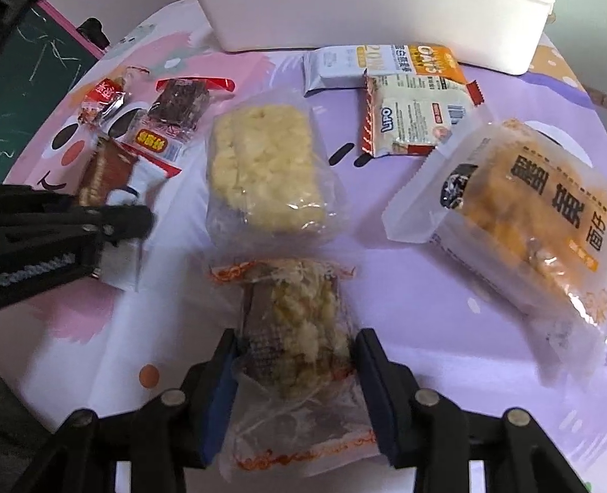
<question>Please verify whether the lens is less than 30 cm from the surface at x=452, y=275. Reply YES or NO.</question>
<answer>YES</answer>
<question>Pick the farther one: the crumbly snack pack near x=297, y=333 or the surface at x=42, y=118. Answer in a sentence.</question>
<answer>The surface at x=42, y=118, it's more distant.</answer>
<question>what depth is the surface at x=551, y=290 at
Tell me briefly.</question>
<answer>Looks like 9.8 cm.</answer>
